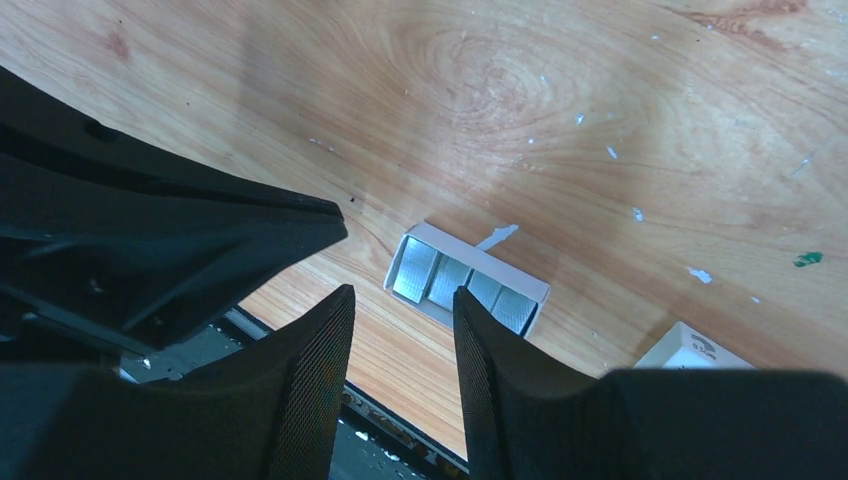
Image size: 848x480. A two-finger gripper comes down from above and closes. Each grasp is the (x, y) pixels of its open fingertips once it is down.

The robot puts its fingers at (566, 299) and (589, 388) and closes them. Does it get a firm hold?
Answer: No

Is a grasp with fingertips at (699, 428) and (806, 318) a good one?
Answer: No

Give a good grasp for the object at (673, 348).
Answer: [[676, 294], [693, 385]]

